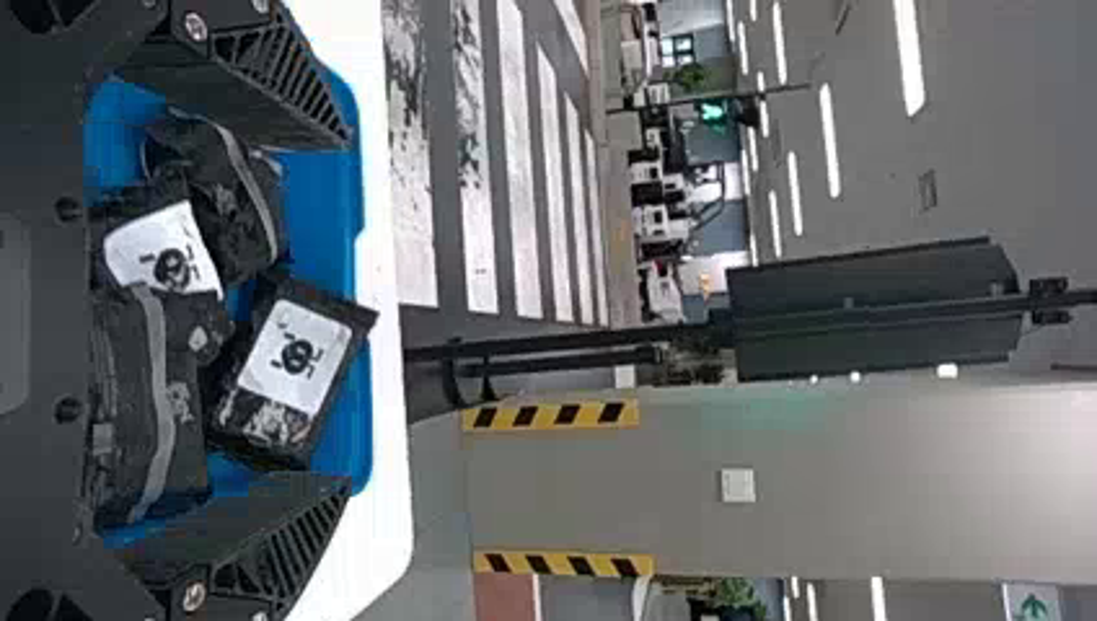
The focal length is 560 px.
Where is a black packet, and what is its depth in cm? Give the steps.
Location: (275, 381)
Opposite edges: (238, 459), (316, 290)
Apparent size = √((316 − 238)² + (459 − 290)²) = 186 px
Physical size ≈ 12.5 cm
Distance = focal length × physical size ÷ apparent size = 560 × 12.5 ÷ 186 = 37.6 cm
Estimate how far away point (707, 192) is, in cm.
797.8
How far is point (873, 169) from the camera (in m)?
4.83
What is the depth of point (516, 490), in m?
2.45
